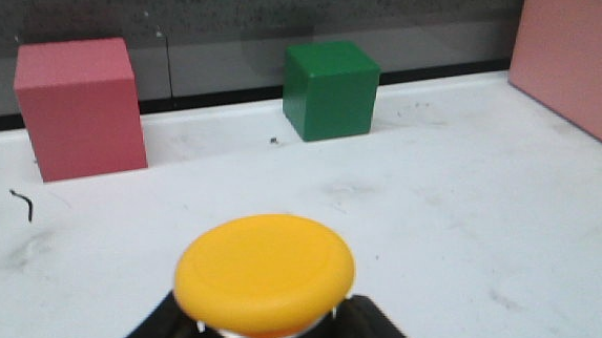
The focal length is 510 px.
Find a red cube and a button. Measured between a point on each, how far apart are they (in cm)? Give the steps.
Red cube: at (75, 85), depth ≈ 26.8 cm
Button: at (261, 276), depth ≈ 10.3 cm
Difference in the image plane ≈ 12.7 cm
Depth difference = 26.8 − 10.3 = 16.5 cm
Straight-line distance = √(difference in the image plane² + depth difference²) = √(12.7² + 16.5²) = 20.8 cm
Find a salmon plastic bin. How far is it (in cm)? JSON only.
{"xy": [560, 66], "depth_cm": 36.8}
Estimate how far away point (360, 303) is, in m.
0.109
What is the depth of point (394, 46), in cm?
40.4
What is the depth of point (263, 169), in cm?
31.8
